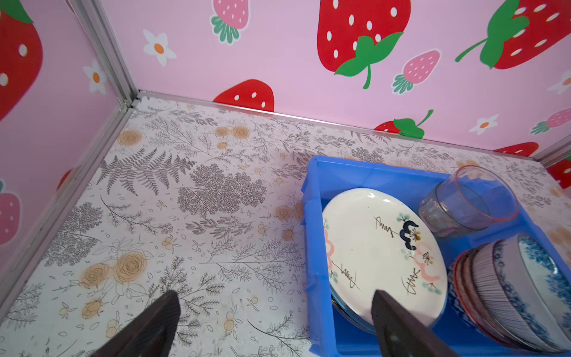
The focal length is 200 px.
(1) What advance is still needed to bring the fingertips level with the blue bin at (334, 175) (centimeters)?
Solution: About 24.5 centimeters, forward only.
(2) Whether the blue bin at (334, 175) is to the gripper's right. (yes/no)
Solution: yes
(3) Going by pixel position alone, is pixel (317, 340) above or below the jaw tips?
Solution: In the frame, pixel (317, 340) is below the jaw tips.
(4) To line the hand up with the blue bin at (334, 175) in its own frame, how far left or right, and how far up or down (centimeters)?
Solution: Move 9.9 centimeters right and 4.6 centimeters down.
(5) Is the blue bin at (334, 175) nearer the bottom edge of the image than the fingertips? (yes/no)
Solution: No.
